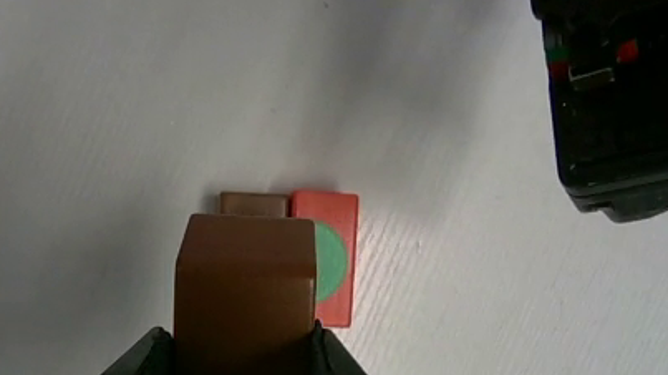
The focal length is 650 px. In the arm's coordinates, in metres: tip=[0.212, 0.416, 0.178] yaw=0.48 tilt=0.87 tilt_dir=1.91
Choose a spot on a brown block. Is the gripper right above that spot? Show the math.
Brown block: at (246, 272)
Where the gripper would land: (243, 342)
Error right in the picture ≈ -0.002 m
Error up in the picture ≈ 0.017 m
Picture right, in the arm's axes = (cos(yaw), sin(yaw)) = (cos(0.48), sin(0.48)) = (0.887, 0.462)
Picture up, in the arm's axes = (-sin(yaw), cos(yaw)) = (-0.462, 0.887)
Move = error right × picture right + error up × picture up = -0.002 × (0.887, 0.462) + 0.017 × (-0.462, 0.887) = (-0.010, 0.014) m
New position = tip + move = (0.212, 0.416) + (-0.010, 0.014) = (0.202, 0.430) m
Distance to move = √((-0.010)² + 0.014²) = 0.017 m
Lined up (within 0.02 m)? 0.017 < 0.02, so yes
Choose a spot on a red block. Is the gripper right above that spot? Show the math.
Red block: at (330, 209)
Where the gripper would land: (243, 342)
Error right in the picture ≈ 0.055 m
Error up in the picture ≈ 0.040 m
Picture right, in the arm's axes = (cos(yaw), sin(yaw)) = (cos(0.48), sin(0.48)) = (0.887, 0.462)
Picture up, in the arm's axes = (-sin(yaw), cos(yaw)) = (-0.462, 0.887)
Move = error right × picture right + error up × picture up = 0.055 × (0.887, 0.462) + 0.040 × (-0.462, 0.887) = (0.030, 0.061) m
New position = tip + move = (0.212, 0.416) + (0.030, 0.061) = (0.242, 0.477) m
Distance to move = √(0.030² + 0.061²) = 0.068 m
Lined up (within 0.02 m)? 0.068 ≥ 0.02, so no
